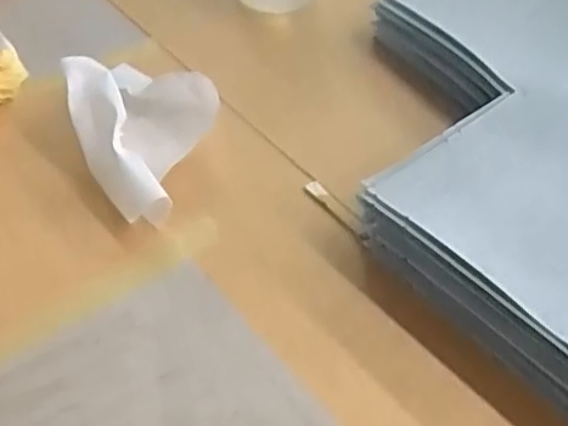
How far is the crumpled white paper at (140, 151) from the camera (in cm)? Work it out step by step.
Edges: (129, 66), (129, 223)
True size ≈ 9.6 cm
Size in the image = 223 − 66 = 157 px
Focal length ≈ 690 px
Distance from the camera = focal length × true size ÷ size in the image = 690 × 9.6 ÷ 157 = 42.2 cm
